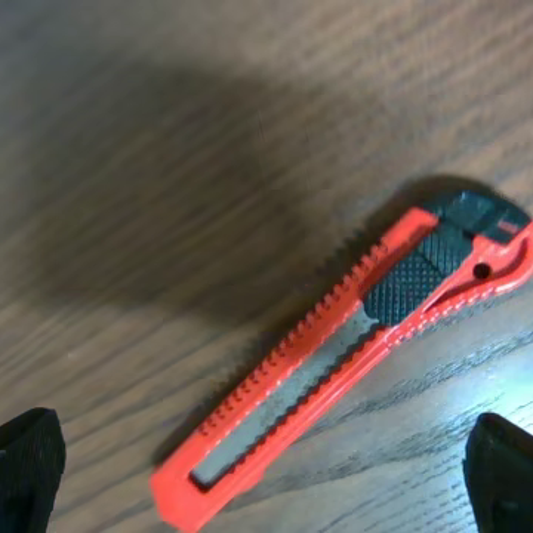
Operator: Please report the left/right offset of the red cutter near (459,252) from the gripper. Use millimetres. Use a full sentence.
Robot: The side offset from the fingertips to the red cutter near (459,252) works out to 57 mm right.
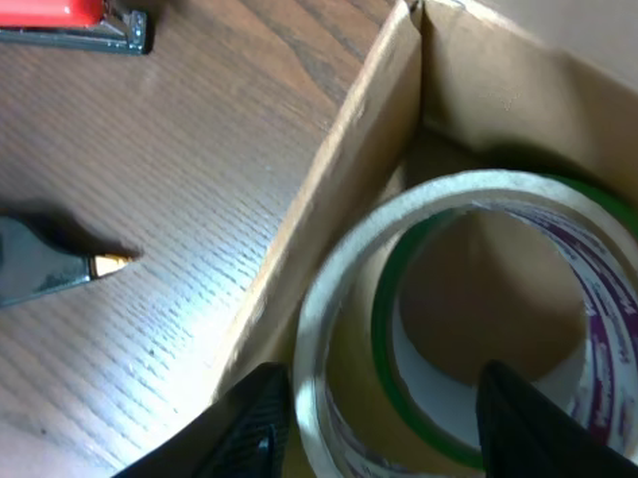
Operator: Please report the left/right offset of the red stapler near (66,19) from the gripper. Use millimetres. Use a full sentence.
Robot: The side offset from the fingertips to the red stapler near (66,19) works out to 104 mm left.
